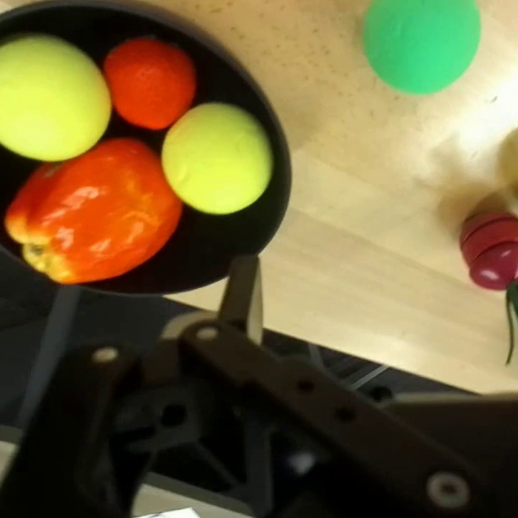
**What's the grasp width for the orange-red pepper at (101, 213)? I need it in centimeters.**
Somewhere near 8.6cm.

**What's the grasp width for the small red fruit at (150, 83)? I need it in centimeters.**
Somewhere near 4.4cm.

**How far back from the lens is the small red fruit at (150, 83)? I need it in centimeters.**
It's roughly 26.0cm from the lens.

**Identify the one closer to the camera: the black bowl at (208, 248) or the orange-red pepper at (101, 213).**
Going with the orange-red pepper.

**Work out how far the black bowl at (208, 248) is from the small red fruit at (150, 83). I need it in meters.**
About 0.114m.

